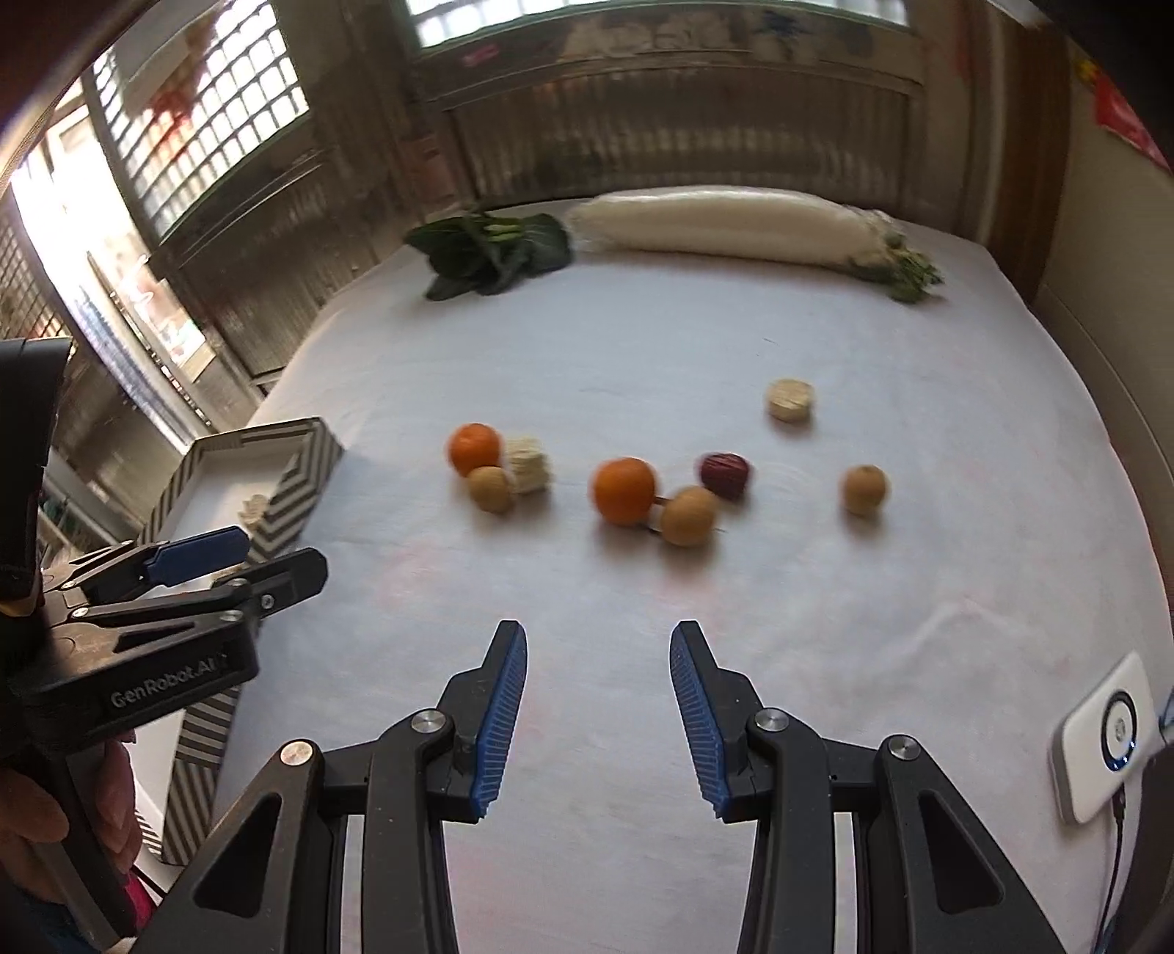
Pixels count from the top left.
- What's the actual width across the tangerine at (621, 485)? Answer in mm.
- I'd put it at 30 millimetres.
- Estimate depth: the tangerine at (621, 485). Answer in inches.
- Roughly 8.0 inches.
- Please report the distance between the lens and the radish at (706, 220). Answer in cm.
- Around 32.3 centimetres.
